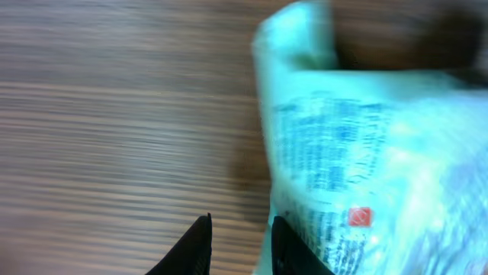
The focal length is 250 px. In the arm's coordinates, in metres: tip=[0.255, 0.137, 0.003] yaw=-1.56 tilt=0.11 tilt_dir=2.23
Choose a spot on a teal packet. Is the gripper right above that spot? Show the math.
Teal packet: pixel (375, 134)
Spot straight below the gripper: (244, 196)
Gap right in the picture ≈ 0.040 m
Gap up in the picture ≈ 0.042 m
Picture right, in the arm's axes = (cos(yaw), sin(yaw)) = (cos(-1.56), sin(-1.56)) = (0.011, -1.000)
Picture up, in the arm's axes = (-sin(yaw), cos(yaw)) = (1.000, 0.011)
Move = gap right × picture right + gap up × picture up = 0.040 × (0.011, -1.000) + 0.042 × (1.000, 0.011) = (0.042, -0.040) m
Target = tip + move = (0.255, 0.137) + (0.042, -0.040) = (0.297, 0.097) m
Distance to move = √(0.042² + (-0.040)²) = 0.058 m
Lined up (within 0.02 m)? 0.058 ≥ 0.02, so no
